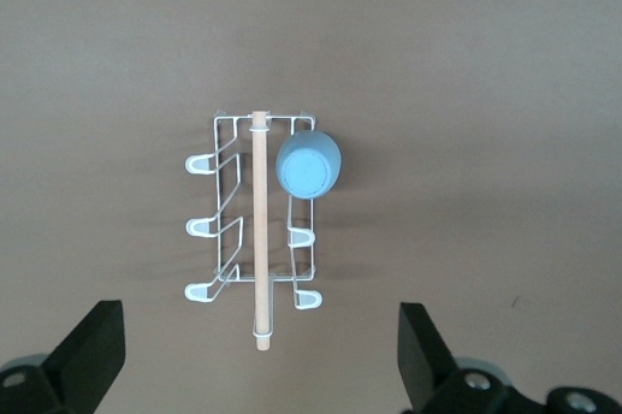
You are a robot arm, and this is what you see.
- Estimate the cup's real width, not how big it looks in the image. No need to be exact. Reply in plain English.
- To grasp the cup, the gripper must open about 7 centimeters.
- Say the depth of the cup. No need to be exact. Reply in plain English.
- The cup appears at a camera distance of 48 centimeters.
